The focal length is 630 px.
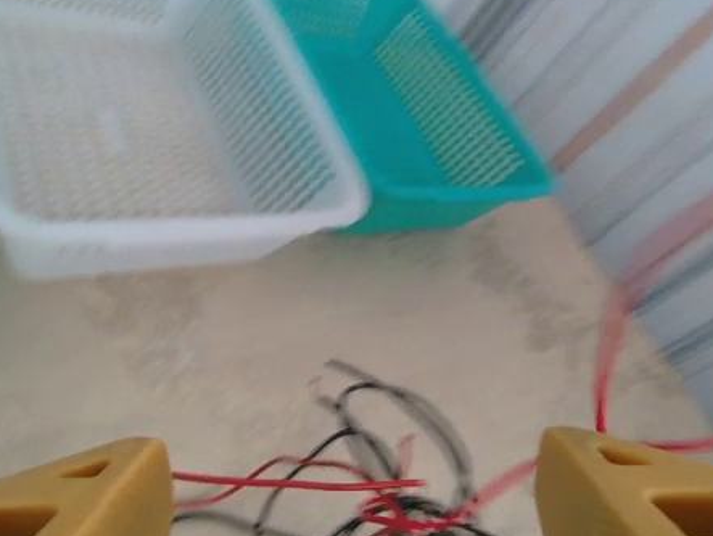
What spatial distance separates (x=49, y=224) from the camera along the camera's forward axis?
31.3cm

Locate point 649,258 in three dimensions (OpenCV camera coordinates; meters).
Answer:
(0.383, -0.013, 0.826)

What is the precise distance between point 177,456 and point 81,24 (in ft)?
1.30

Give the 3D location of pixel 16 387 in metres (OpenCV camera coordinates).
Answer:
(-0.198, 0.069, 0.364)

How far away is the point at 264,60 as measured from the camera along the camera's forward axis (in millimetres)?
530

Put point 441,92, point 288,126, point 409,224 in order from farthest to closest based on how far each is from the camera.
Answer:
point 441,92 > point 409,224 > point 288,126

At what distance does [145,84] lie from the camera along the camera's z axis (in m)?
0.55

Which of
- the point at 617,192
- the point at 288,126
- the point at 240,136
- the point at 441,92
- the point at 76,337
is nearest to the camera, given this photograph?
the point at 76,337

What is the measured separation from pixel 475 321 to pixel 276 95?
284 millimetres

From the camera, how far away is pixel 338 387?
19.10 inches

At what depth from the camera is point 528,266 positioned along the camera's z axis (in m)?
0.72

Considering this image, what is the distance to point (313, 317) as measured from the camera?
0.51 metres

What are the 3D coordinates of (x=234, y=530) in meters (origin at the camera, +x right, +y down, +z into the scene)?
(-0.074, 0.158, 0.385)

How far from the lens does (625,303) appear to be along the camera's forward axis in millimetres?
780

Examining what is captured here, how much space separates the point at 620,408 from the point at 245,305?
41.2cm

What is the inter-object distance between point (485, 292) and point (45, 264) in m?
0.42

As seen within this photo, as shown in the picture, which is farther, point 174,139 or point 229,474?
point 174,139

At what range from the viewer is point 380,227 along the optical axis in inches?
23.53

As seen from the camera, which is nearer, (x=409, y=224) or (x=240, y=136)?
(x=240, y=136)

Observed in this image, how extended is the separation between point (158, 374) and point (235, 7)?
0.34 m

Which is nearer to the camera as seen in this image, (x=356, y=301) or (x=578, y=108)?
(x=356, y=301)

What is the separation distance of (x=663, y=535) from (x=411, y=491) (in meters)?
0.42

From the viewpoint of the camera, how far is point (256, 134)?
530mm
